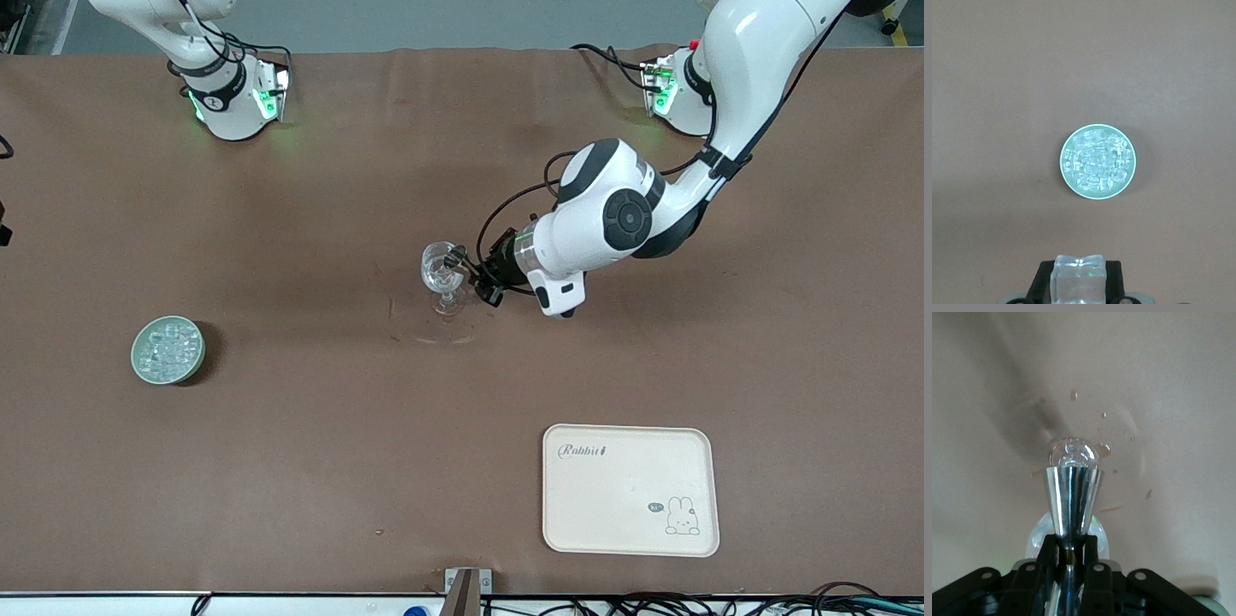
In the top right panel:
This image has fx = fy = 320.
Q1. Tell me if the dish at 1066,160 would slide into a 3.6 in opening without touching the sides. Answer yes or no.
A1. no

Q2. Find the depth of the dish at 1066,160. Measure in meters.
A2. 0.572

